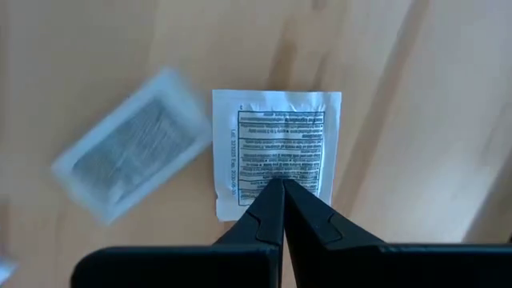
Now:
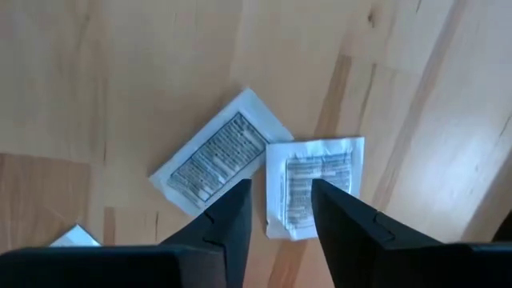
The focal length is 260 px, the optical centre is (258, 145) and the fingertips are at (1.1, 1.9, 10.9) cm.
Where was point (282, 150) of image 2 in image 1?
[233, 99]
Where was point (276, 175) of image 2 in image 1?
[226, 133]
